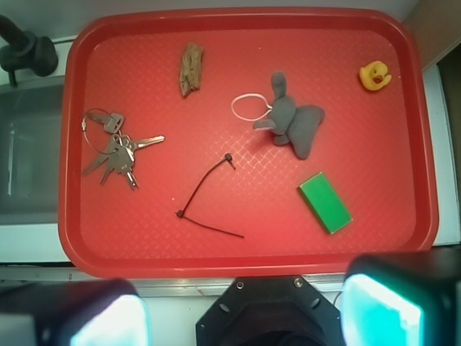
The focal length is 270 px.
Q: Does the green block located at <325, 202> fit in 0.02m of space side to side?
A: Nope.
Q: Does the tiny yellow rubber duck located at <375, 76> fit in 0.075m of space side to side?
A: Yep.
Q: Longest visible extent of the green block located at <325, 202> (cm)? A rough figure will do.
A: 6cm.
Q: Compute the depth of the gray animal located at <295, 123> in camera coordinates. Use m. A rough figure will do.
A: 0.27m.
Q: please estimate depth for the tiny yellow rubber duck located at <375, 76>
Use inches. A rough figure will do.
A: 12in.
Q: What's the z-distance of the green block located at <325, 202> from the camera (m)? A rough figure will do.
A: 0.29m.
